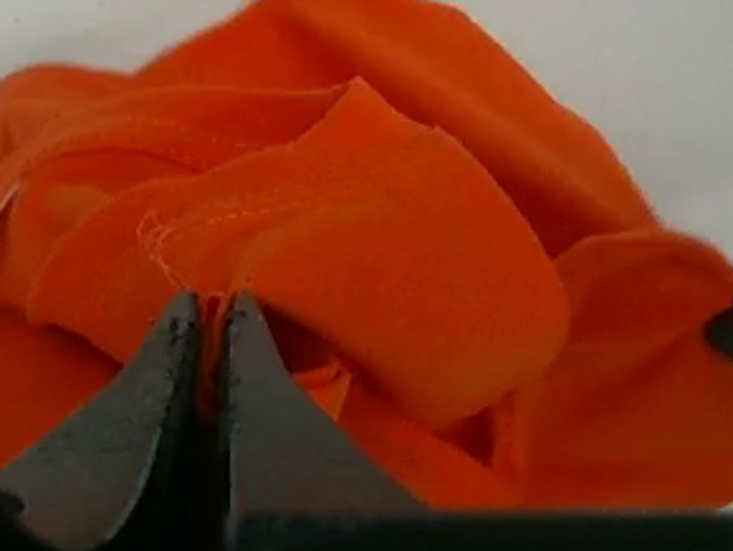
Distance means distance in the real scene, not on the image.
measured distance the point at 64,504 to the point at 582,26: 43.9 centimetres
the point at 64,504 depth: 7.5 centimetres
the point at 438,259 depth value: 19.4 centimetres
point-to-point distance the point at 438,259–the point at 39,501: 12.7 centimetres
